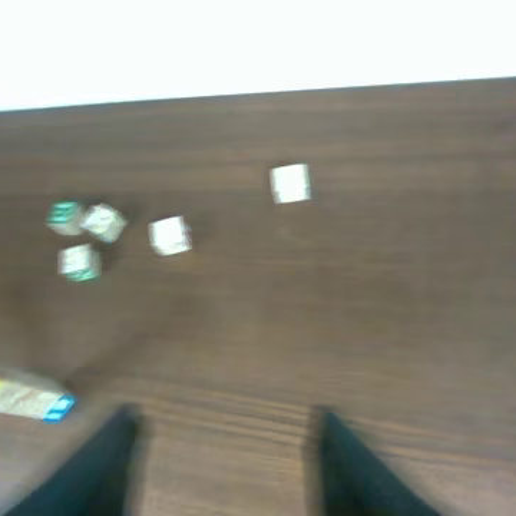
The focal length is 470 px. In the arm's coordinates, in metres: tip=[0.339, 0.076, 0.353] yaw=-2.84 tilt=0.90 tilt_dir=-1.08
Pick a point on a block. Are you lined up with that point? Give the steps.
Block: at (171, 234)
Where the gripper would land, going straight down: (316, 467)
Offset right in the image ~ -0.139 m
Offset up in the image ~ 0.235 m
Image right, in the arm's axes = (cos(yaw), sin(yaw)) = (cos(-2.84), sin(-2.84)) = (-0.955, -0.297)
Image up, in the arm's axes = (-sin(yaw), cos(yaw)) = (0.297, -0.955)
Move = offset right * image right + offset up * image up = -0.139 * (-0.955, -0.297) + 0.235 * (0.297, -0.955) = (0.203, -0.183) m
Target = tip + move = (0.339, 0.076) + (0.203, -0.183) = (0.542, -0.107) m
Length of the move = sqrt(0.203**2 + (-0.183)**2) = 0.273 m
Lined up (within 0.02 m)? 0.273 >= 0.02, so no
